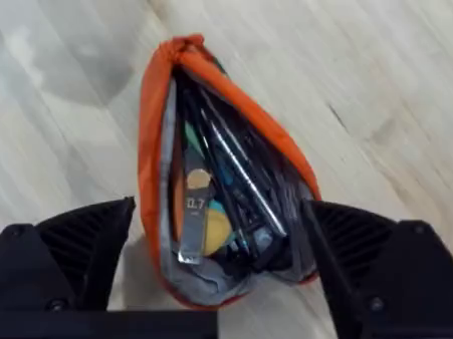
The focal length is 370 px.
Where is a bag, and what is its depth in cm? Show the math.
Location: (205, 285)
Edge pixels: (190, 37), (250, 288)
Size in the image = √((250 - 190)² + (288 - 37)²) = 258 px
True size ≈ 20.6 cm
Depth = focal length × true size / size in the image = 370 × 20.6 / 258 = 29.5 cm
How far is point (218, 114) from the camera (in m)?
0.32
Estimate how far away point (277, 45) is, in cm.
37.1
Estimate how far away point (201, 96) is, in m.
0.32
